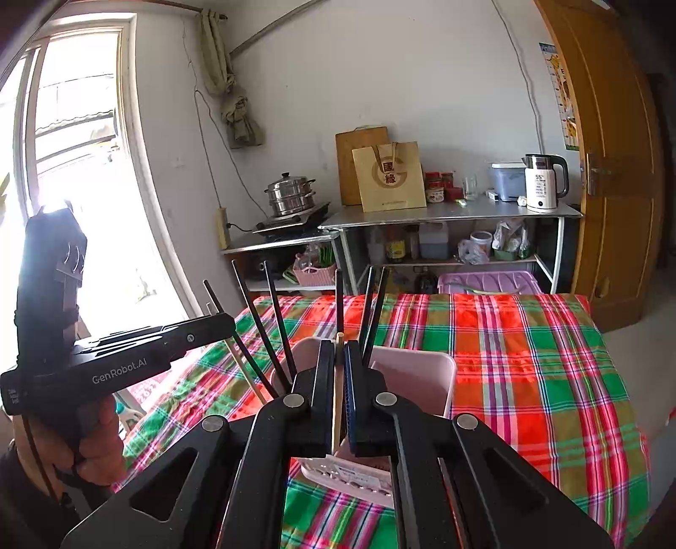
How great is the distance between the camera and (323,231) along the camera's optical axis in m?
1.171

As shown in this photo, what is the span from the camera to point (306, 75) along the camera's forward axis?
119.6 centimetres

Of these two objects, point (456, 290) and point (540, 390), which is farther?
point (456, 290)

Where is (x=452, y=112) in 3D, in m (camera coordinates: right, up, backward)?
(0.619, 0.913, -1.065)

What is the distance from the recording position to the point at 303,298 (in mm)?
619

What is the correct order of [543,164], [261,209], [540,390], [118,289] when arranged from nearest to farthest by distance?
[540,390]
[543,164]
[261,209]
[118,289]

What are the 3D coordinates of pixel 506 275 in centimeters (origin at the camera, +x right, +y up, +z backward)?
(89.6, 4.5, -115.6)

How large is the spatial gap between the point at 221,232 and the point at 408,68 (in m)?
1.413

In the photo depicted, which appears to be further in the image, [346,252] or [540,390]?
[346,252]

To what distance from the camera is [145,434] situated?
297mm

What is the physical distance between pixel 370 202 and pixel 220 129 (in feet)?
3.422

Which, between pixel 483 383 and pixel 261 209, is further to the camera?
pixel 261 209

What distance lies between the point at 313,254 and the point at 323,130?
30.13 inches

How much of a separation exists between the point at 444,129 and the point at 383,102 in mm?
363

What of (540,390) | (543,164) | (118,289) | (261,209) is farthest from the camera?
(118,289)

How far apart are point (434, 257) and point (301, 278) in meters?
0.726

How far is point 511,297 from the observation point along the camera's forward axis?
1.428 feet

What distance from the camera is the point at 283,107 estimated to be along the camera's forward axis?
133.5 cm

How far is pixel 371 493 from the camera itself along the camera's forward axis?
0.623 ft

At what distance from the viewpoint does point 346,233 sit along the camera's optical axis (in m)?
1.172

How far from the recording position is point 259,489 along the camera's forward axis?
0.041 metres

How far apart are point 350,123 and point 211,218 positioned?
95.9cm

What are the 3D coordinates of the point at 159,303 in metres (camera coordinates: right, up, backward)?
(-2.208, -0.243, -2.715)
